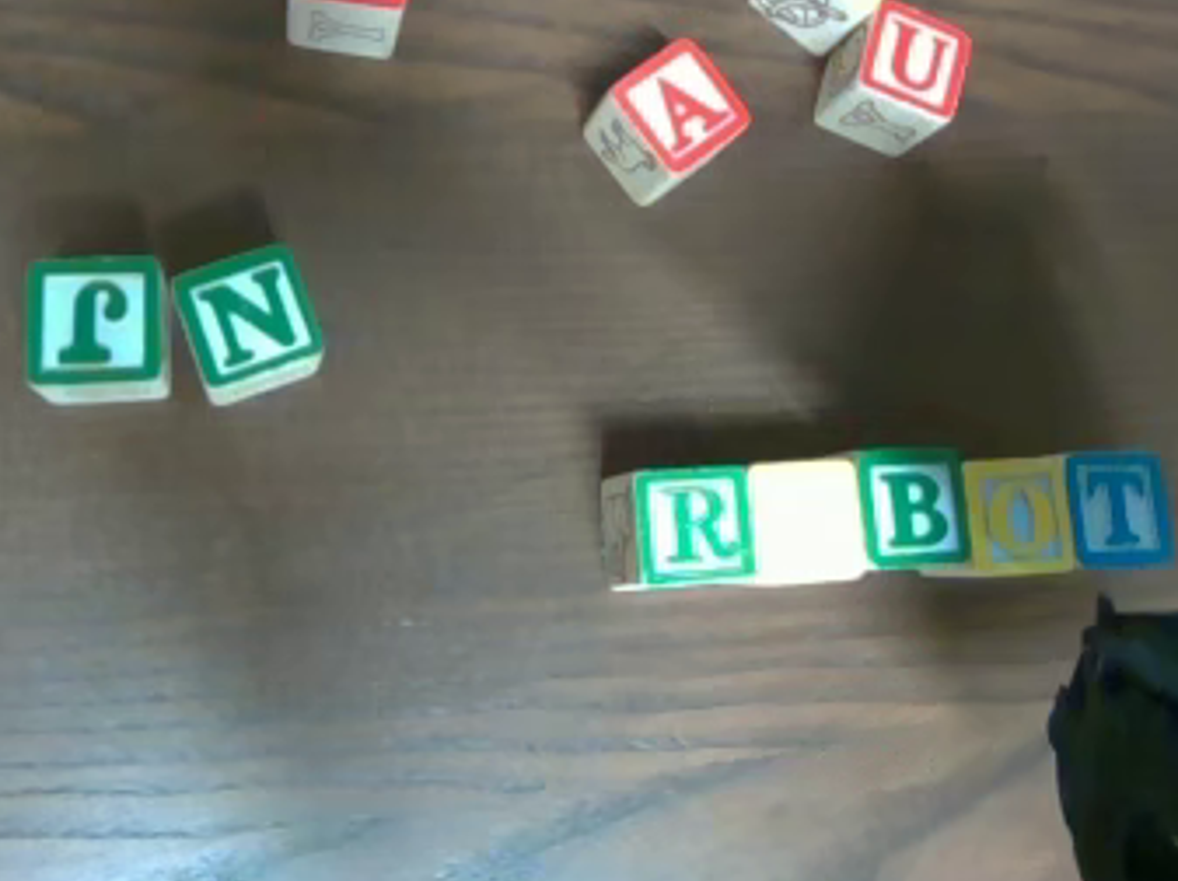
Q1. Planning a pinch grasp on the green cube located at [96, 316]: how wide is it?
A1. 3.2 cm

